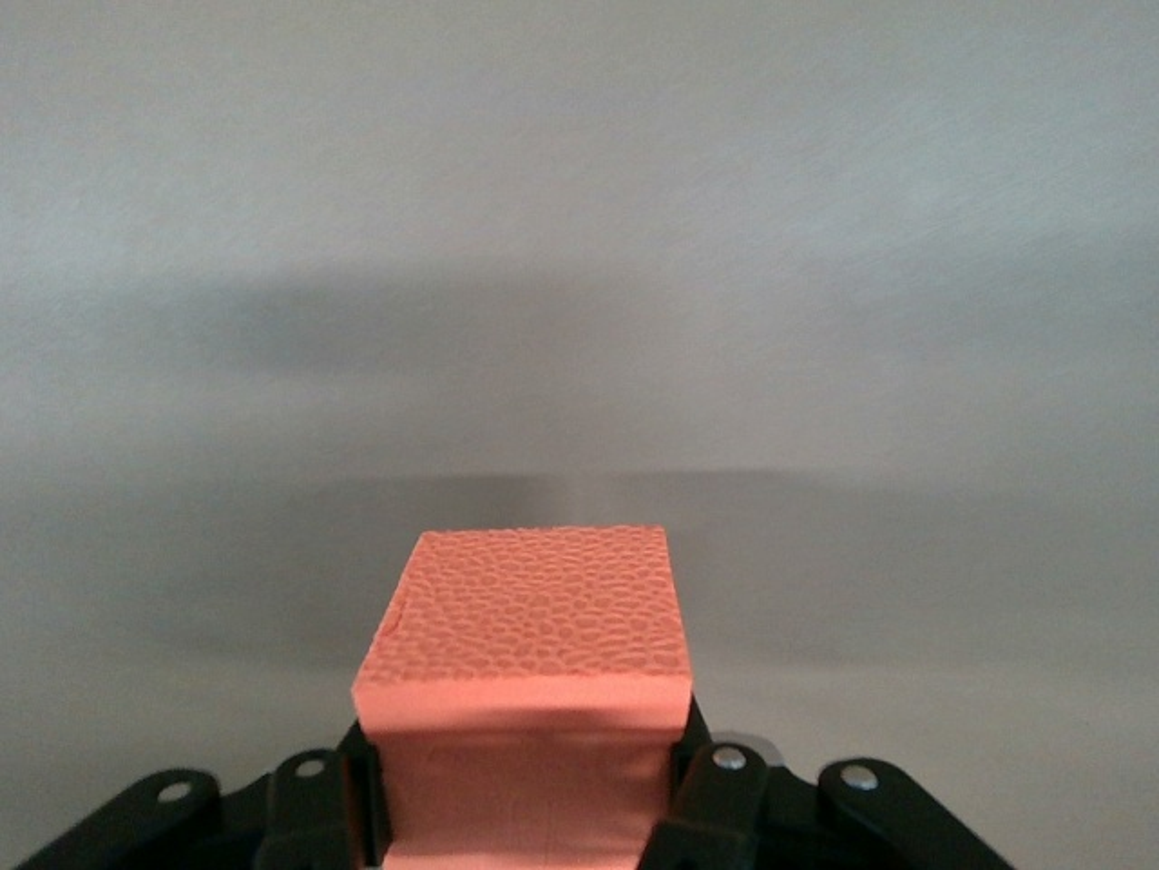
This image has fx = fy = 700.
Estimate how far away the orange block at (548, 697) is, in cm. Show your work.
Actual span ≈ 5.6 cm
Opposite edges: (354, 697), (689, 697)
Apparent span = 689 − 354 = 335 px
Distance = focal length × actual span / apparent span = 700 × 5.6 / 335 = 11.7 cm
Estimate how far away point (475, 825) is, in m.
0.126
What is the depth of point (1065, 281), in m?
0.221
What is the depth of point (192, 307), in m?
0.238
